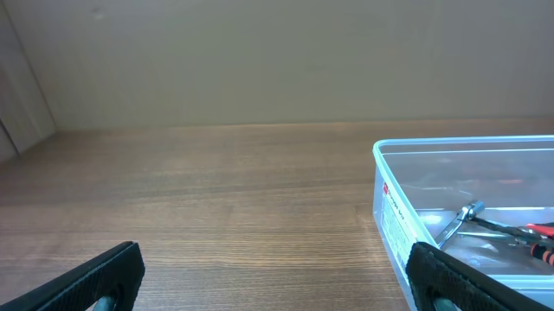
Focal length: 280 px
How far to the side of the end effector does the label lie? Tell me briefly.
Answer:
Probably 0.110 m to the right.
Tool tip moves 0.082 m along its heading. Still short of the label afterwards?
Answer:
yes
